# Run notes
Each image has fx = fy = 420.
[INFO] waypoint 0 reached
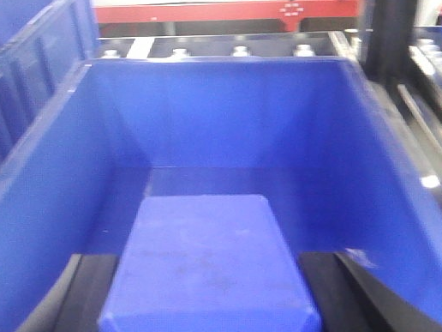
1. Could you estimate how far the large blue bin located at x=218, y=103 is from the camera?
57.4 centimeters
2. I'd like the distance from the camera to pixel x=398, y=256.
34.1 centimeters
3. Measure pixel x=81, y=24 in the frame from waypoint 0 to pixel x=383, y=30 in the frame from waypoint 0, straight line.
60.2 centimeters
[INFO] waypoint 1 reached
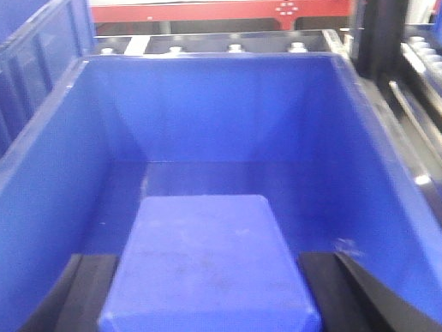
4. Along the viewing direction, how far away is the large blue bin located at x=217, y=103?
60.7 centimeters
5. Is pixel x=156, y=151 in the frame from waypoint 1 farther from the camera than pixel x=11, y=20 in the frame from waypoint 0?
Nope
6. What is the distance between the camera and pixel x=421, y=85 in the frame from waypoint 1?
82.1 centimeters
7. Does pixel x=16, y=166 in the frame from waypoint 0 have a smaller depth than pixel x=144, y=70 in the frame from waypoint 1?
Yep
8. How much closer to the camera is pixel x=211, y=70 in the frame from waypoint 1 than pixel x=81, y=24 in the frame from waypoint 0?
29.9 centimeters
